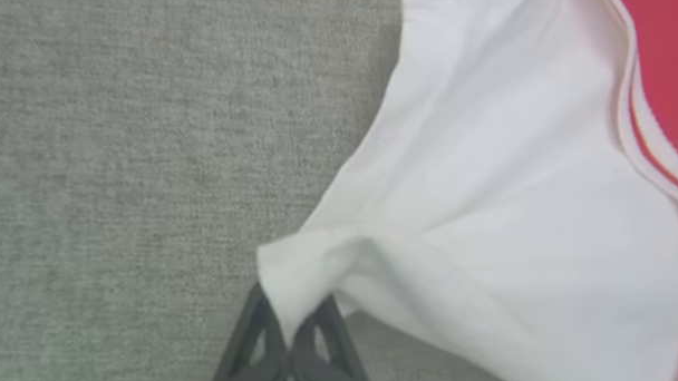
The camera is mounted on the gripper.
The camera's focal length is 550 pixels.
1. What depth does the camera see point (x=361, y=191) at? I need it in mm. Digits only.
134
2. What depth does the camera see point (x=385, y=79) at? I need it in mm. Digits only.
155
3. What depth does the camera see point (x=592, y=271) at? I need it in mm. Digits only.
139
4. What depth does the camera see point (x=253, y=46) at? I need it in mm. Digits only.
149
